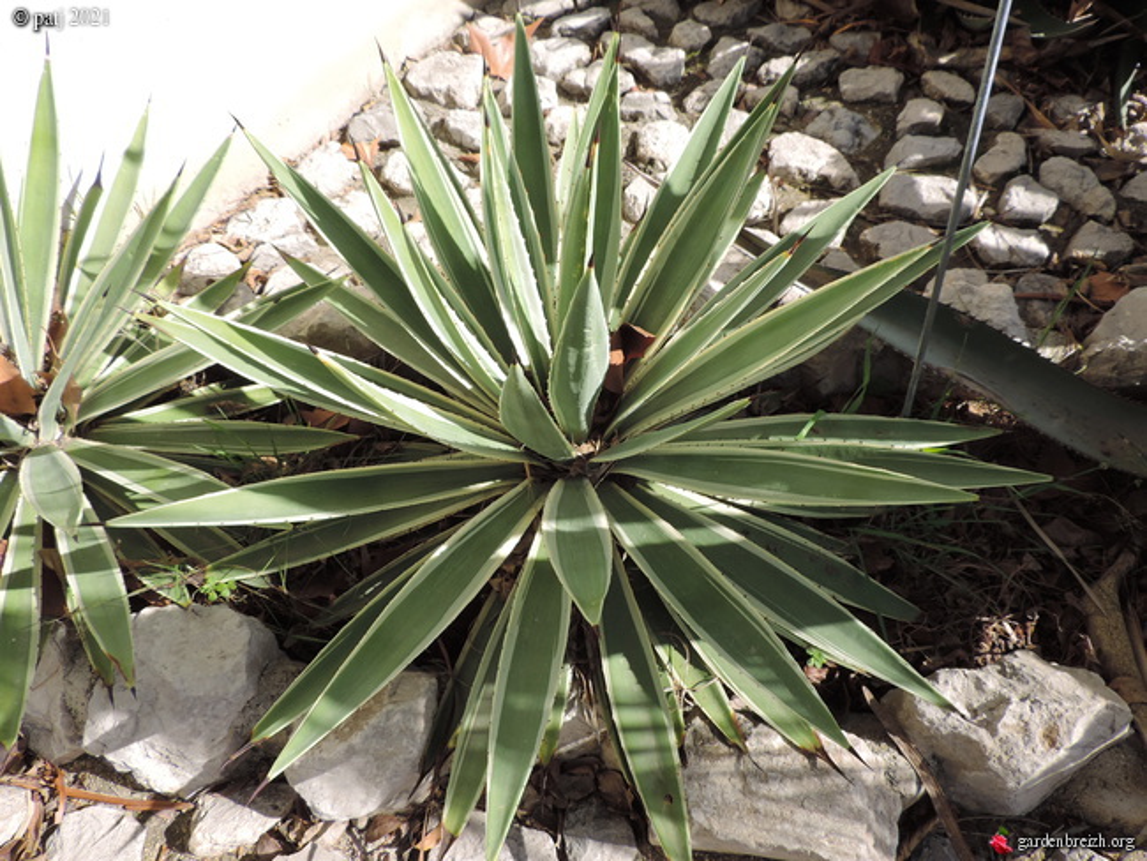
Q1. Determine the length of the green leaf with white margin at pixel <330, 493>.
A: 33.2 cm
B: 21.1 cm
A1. A

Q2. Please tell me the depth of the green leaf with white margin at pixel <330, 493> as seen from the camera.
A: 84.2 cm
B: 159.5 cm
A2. A

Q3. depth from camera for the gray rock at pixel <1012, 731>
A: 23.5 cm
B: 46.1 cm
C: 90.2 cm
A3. C

